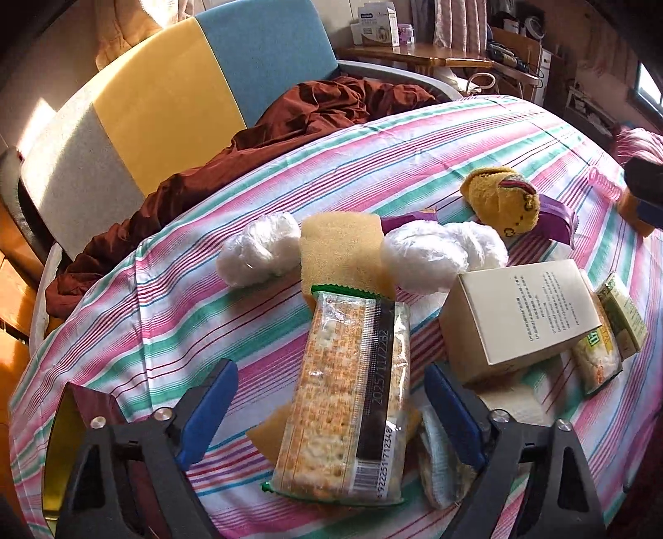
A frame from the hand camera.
**Find the difference in distance from the camera, pixel [469, 293] versus pixel [319, 465].
a) 5.9 cm b) 3.0 cm**
b) 3.0 cm

**What distance separates pixel [270, 406] from the camera?
a) 14.4 cm b) 28.7 cm c) 7.2 cm**
a) 14.4 cm

**Estimate depth: pixel [317, 191].
a) 43.2 cm b) 23.8 cm**
b) 23.8 cm

